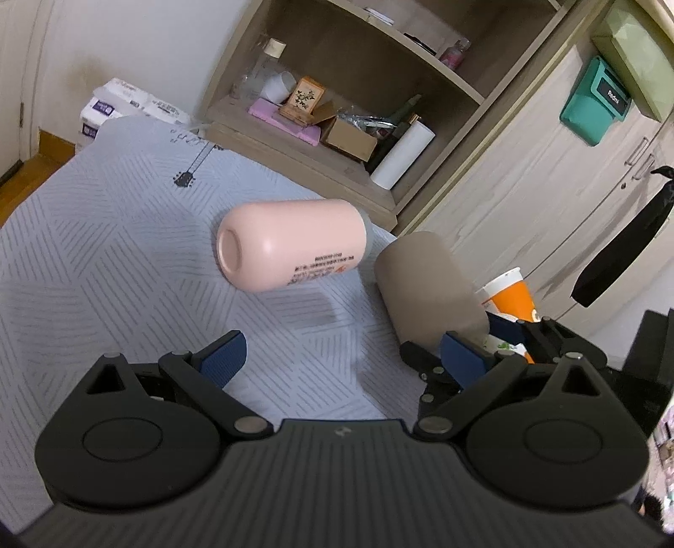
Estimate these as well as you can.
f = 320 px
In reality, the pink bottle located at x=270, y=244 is 55 mm wide.
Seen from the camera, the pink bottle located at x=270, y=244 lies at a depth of 186 mm.
